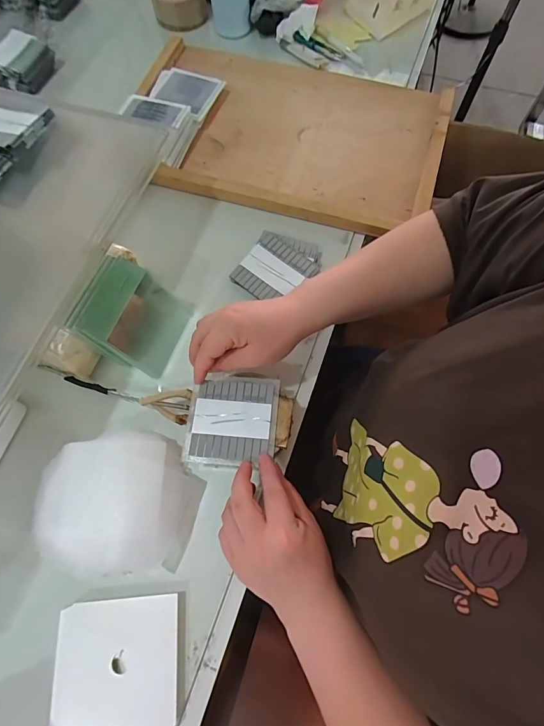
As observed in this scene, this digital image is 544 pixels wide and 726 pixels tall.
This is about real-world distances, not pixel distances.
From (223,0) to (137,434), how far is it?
77.7 centimetres

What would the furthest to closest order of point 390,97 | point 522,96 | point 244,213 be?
point 522,96
point 390,97
point 244,213

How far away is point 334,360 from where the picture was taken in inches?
22.37

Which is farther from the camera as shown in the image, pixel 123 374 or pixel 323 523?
pixel 123 374

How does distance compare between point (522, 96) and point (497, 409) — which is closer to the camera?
point (497, 409)

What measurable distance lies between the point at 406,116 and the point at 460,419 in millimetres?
553

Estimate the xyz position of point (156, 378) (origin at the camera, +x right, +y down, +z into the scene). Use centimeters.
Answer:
(-13.6, 1.8, 45.2)

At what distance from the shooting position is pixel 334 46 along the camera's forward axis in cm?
69.2

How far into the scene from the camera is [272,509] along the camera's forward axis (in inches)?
12.84

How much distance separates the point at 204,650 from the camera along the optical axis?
0.36 metres

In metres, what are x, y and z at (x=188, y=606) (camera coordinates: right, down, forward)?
(-0.079, 0.233, 0.369)

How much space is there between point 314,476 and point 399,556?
194 millimetres

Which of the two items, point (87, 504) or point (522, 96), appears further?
point (522, 96)

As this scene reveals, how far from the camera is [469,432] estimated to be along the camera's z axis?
25.1 centimetres

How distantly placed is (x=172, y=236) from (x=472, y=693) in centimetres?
60.1

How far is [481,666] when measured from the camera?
0.20 metres

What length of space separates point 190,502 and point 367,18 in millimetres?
891

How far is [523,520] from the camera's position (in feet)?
0.70

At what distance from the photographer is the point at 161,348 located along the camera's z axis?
0.48 m

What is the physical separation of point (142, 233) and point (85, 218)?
16.2cm

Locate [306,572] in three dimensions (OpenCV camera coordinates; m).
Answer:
(0.028, 0.170, 0.311)

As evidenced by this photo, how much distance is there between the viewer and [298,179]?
1.827 ft

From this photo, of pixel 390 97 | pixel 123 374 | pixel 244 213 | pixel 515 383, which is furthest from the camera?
pixel 390 97
